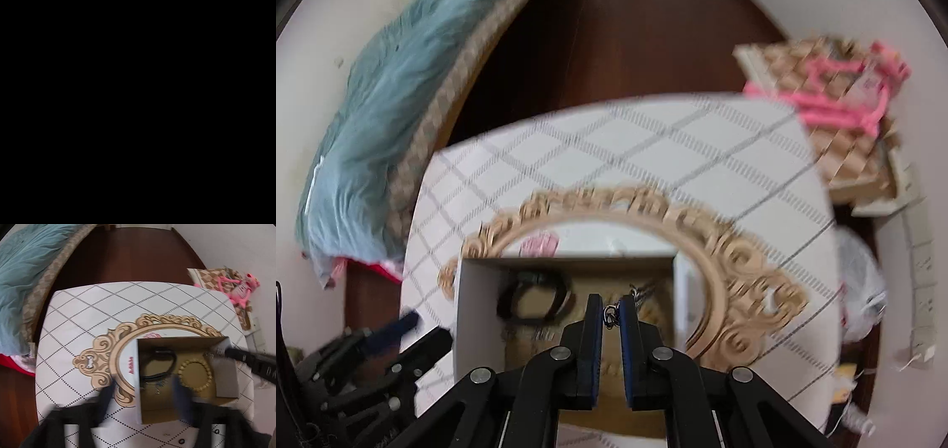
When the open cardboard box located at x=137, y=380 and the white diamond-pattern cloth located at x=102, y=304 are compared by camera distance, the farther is the white diamond-pattern cloth.
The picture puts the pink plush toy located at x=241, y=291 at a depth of 51.3 cm.
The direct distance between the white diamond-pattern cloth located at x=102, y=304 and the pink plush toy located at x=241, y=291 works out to 76.7 cm.
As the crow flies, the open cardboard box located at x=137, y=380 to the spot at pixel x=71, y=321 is 21.2 cm.
